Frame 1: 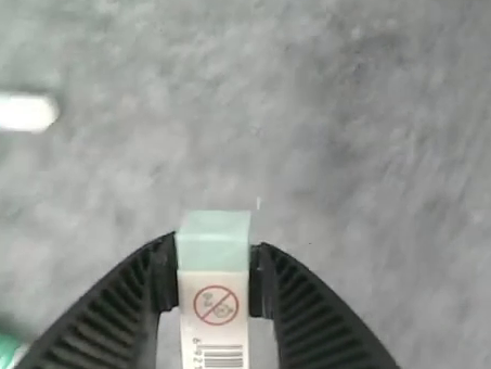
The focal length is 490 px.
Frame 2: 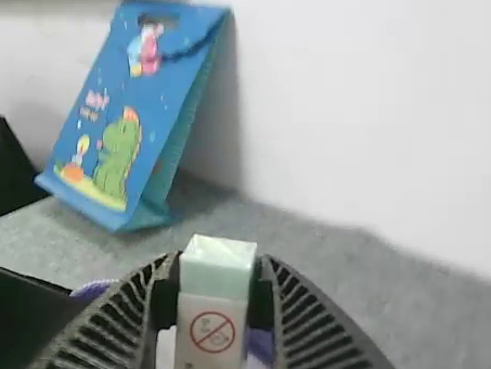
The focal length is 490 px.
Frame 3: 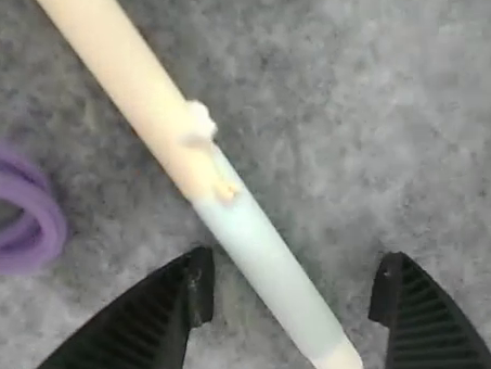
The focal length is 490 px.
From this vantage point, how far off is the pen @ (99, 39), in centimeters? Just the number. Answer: 9.3
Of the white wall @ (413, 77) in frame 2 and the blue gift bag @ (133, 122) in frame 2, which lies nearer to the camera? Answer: white wall
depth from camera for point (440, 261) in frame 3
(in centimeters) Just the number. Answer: 12.7
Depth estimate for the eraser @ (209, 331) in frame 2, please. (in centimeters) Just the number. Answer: 11.9
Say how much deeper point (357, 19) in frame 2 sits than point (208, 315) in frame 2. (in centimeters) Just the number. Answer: 31.8
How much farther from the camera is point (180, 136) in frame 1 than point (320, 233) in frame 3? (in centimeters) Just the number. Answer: 7.0
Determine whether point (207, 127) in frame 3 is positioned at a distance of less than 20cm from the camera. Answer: Yes
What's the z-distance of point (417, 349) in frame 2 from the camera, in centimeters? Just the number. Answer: 36.0
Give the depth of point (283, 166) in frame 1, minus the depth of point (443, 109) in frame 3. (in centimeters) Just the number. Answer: 8.3
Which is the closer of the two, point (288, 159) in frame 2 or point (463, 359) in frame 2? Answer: point (463, 359) in frame 2
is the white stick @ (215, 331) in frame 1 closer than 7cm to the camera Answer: No
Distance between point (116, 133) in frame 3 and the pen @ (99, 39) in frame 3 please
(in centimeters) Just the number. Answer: 2.1
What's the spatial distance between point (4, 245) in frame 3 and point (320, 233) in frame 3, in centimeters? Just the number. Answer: 7.3
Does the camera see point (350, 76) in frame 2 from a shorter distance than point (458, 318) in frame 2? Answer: No
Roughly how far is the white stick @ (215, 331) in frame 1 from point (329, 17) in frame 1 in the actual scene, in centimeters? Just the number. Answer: 12.1
